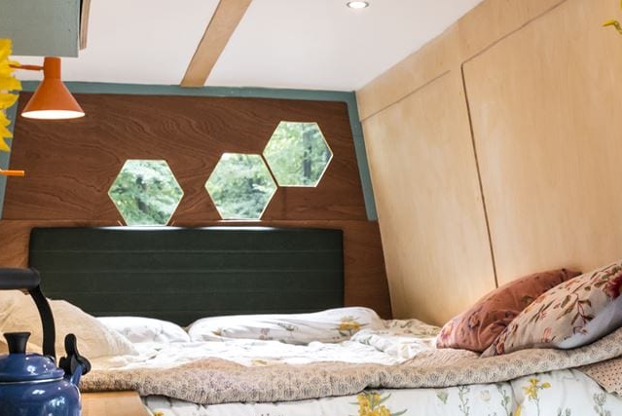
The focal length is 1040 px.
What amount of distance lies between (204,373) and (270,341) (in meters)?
2.23

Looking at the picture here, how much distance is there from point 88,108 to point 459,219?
2.16m

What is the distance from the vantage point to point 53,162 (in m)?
5.56

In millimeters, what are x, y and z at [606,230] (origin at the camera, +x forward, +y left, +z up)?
(3185, -919, -69)

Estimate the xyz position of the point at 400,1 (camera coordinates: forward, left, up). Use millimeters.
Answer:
(3944, -339, 772)

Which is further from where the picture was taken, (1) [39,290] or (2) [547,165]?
(2) [547,165]

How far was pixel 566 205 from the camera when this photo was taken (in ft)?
11.3

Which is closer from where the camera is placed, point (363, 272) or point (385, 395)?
point (385, 395)

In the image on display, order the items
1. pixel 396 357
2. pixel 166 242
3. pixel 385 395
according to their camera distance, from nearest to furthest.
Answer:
pixel 385 395, pixel 396 357, pixel 166 242

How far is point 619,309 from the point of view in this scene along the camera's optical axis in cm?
280

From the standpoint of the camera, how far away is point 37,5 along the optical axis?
1993 mm

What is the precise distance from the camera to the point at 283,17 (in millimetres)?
4199

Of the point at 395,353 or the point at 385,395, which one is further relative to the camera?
the point at 395,353

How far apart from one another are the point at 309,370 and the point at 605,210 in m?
1.12

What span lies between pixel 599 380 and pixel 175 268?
3.31 metres

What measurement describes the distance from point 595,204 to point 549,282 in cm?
37

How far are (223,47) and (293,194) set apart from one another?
1330 mm

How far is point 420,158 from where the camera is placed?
193 inches

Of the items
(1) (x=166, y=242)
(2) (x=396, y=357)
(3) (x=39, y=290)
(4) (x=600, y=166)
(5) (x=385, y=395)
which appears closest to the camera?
(3) (x=39, y=290)

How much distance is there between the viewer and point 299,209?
19.0 ft

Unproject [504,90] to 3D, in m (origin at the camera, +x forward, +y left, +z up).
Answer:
(3.81, -0.71, 0.43)

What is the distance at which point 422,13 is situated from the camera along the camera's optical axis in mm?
4079

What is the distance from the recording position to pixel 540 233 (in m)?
3.71
